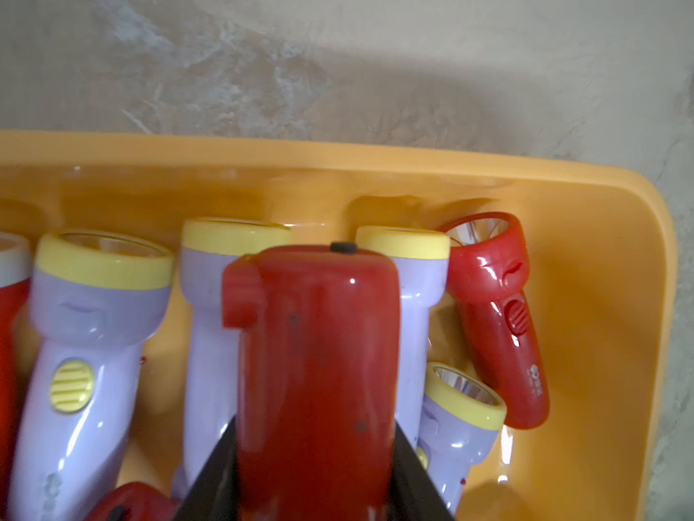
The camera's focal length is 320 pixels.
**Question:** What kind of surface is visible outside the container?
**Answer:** It is a grey, mottled surface with paler streaks.

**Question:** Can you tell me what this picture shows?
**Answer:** It shows a close-up from above of red and pale purple flashlights in a yellow-orange bin, with a red object held in front of the camera.

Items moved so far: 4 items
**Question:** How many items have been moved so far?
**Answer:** 4 items

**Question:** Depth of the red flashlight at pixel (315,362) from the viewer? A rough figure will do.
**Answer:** 6 cm

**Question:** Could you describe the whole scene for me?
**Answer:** A yellow-orange plastic bin sits on a grey, mottled surface and holds several flashlights, some pale purple with yellow rims and others red. A glossy red object with a small black part at its tip fills the lower middle of the view, with dark gripper parts on either side of it.

